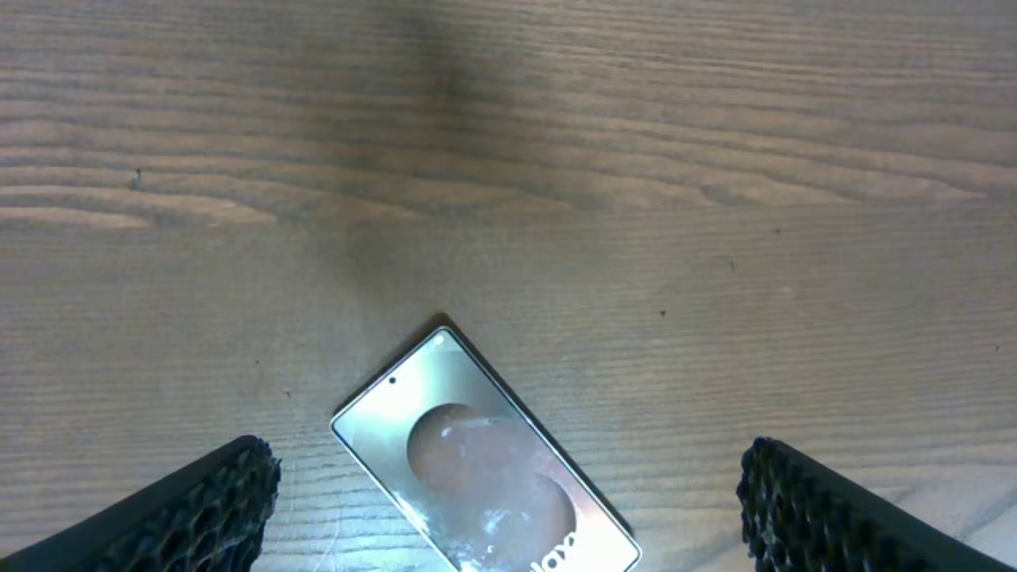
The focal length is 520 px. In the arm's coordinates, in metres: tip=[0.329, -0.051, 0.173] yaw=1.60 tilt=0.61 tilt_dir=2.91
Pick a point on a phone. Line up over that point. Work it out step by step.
Phone: pixel (439, 431)
Where the gripper would land: (450, 396)
Gap right in the image ≈ -0.005 m
Gap up in the image ≈ -0.017 m
Image right, in the arm's axes = (cos(yaw), sin(yaw)) = (cos(1.60), sin(1.60)) = (-0.029, 1.000)
Image up, in the arm's axes = (-sin(yaw), cos(yaw)) = (-1.000, -0.029)
Move = gap right × image right + gap up × image up = -0.005 × (-0.029, 1.000) + (-0.017) × (-1.000, -0.029) = (0.017, -0.005) m
New position = tip + move = (0.329, -0.051) + (0.017, -0.005) = (0.346, -0.056) m
Distance to move = √(0.017² + (-0.005)²) = 0.018 m
Lined up already (within 0.02 m)? 0.018 < 0.02, so yes
